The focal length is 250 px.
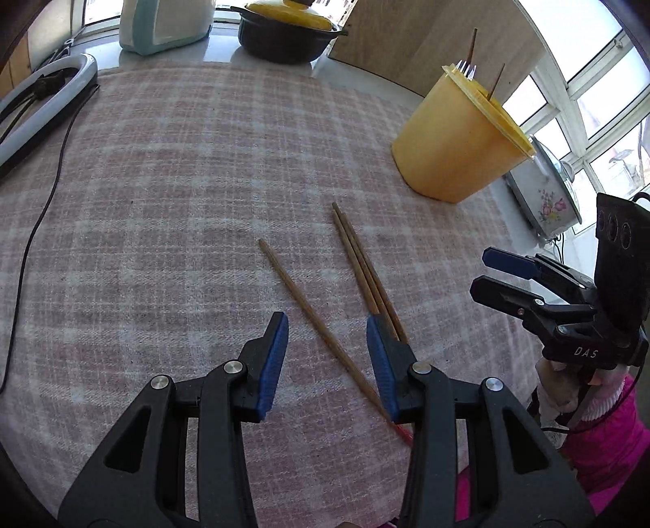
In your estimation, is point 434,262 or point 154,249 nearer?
point 154,249

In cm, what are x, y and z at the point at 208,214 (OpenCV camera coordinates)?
(-8.5, -3.1, 16.7)

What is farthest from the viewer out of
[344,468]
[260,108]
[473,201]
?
[473,201]

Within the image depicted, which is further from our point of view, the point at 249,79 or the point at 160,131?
the point at 249,79

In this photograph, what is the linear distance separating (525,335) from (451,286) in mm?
206

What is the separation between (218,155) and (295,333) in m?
0.159

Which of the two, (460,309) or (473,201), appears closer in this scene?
(460,309)

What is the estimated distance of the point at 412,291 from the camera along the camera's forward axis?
0.219 meters

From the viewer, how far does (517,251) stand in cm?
37.3

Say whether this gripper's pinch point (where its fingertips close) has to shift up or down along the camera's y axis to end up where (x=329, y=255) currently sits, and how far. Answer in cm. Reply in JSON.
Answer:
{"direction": "up", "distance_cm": 3.6}

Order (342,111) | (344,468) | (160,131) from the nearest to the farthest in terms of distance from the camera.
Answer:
1. (344,468)
2. (160,131)
3. (342,111)

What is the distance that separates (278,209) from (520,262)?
0.219 m

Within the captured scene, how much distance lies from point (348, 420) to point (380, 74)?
1.960 ft

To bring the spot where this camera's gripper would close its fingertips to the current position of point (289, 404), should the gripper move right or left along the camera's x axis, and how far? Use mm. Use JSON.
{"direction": "left", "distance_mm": 23}

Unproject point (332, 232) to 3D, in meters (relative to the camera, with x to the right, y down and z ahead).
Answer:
(0.006, -0.020, 0.206)

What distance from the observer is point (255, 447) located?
0.118 m

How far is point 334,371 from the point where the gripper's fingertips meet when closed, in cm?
5.5

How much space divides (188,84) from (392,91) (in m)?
0.388

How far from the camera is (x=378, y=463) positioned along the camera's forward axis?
0.460ft

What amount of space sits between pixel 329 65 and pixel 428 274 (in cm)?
40.3

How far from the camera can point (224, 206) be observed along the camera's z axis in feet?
0.575

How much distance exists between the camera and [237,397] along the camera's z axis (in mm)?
66

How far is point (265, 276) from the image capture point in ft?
0.554

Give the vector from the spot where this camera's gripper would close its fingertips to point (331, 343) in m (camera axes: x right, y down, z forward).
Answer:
(0.004, 0.025, 0.035)

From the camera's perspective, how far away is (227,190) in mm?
181

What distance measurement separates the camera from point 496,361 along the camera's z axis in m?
0.236

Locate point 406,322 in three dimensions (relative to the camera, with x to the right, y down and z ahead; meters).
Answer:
(0.070, 0.057, 0.203)
